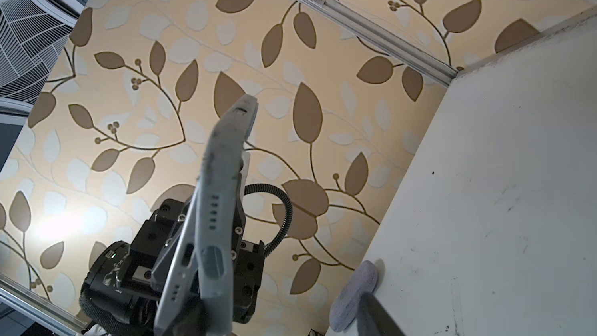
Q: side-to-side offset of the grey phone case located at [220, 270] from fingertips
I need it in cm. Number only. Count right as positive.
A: -1.9
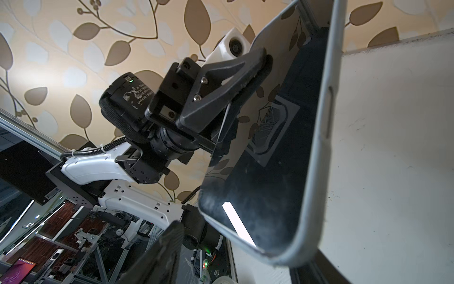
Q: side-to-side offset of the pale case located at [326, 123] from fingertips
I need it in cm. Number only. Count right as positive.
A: 3.6
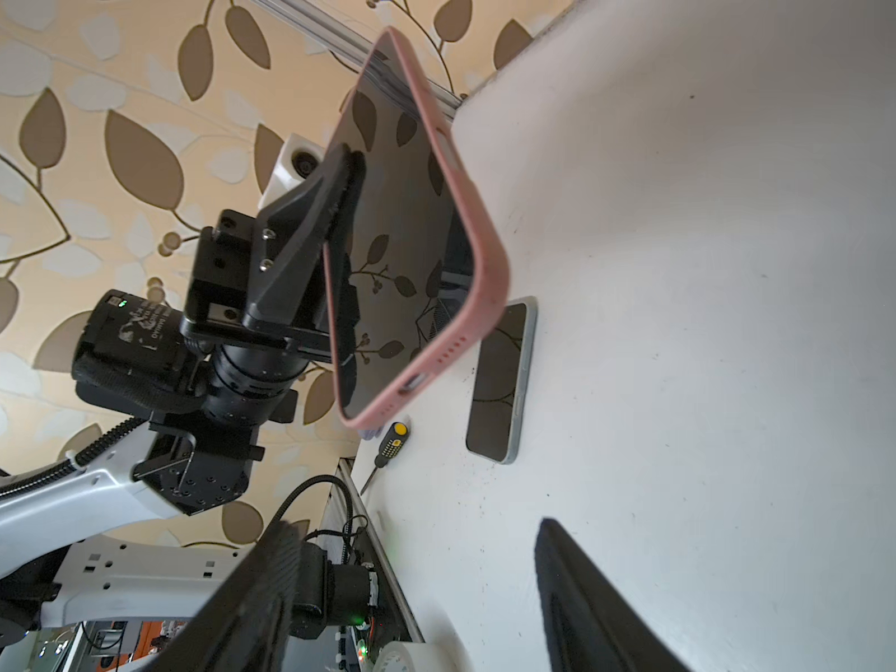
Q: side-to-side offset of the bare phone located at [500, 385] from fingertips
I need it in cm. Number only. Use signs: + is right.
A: 9.0
